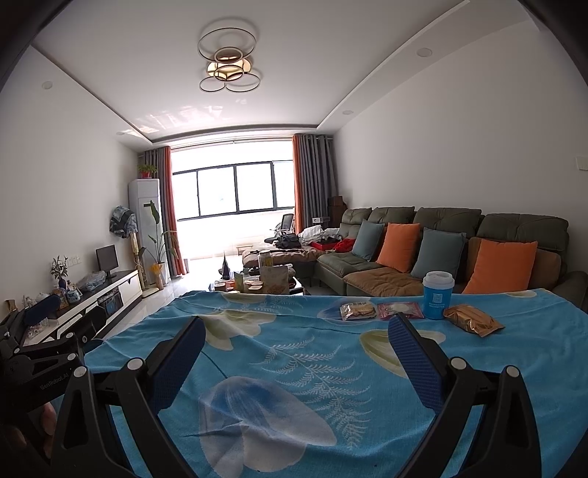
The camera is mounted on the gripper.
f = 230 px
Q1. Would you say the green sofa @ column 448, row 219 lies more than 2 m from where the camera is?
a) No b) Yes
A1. a

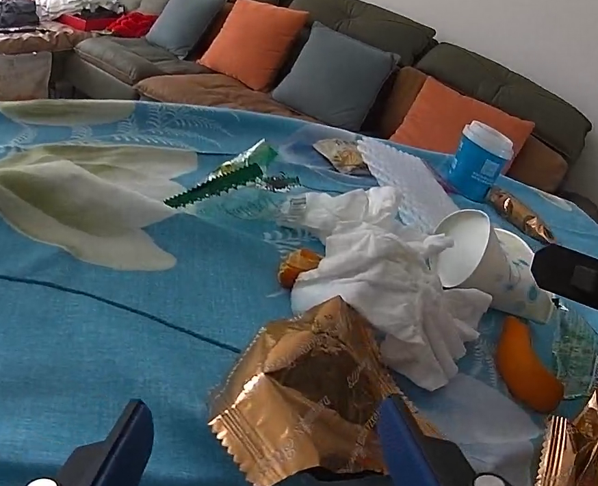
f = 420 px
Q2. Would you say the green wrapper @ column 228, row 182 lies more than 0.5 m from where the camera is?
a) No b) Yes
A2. a

